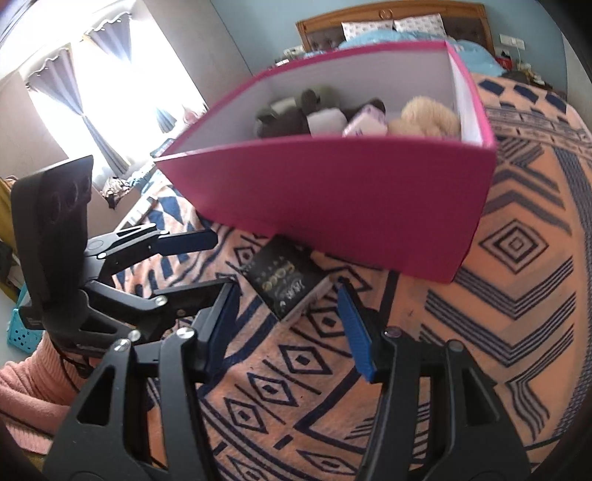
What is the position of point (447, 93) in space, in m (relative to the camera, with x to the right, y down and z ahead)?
(0.199, -0.173, 0.190)

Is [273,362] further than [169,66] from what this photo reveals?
No

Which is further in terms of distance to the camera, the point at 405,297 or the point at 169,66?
the point at 169,66

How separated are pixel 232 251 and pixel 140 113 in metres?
2.489

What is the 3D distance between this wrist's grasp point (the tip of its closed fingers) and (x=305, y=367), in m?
0.054

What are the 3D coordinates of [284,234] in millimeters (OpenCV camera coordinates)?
(-2, 2, 194)

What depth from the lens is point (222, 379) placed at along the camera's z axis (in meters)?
0.144

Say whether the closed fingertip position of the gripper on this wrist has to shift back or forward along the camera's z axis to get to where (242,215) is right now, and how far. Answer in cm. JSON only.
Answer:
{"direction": "forward", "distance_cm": 7.8}

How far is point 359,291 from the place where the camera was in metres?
0.151

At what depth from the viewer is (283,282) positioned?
159mm

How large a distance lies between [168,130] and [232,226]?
8.041 ft

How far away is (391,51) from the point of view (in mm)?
189

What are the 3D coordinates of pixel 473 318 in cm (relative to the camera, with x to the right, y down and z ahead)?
(11.9, 5.5, 10.1)

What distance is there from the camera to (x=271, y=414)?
0.116 meters

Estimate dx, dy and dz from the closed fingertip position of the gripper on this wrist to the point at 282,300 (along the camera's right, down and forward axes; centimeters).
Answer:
(-0.4, 1.1, 2.2)

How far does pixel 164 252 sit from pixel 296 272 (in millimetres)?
114

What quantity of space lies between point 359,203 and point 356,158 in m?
0.028

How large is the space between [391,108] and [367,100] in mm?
36

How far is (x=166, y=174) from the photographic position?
230mm

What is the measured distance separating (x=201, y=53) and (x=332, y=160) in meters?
2.740

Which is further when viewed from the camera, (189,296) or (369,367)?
(189,296)

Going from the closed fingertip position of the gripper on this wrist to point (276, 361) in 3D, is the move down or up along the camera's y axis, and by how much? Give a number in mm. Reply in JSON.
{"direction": "down", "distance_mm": 55}

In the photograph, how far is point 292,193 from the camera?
0.438 ft

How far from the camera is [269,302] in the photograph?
15.5 cm

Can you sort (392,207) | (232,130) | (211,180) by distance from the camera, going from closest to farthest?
(392,207) → (211,180) → (232,130)

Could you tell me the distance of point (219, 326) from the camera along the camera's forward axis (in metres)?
0.082

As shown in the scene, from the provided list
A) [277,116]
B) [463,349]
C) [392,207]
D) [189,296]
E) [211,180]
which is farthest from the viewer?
[277,116]
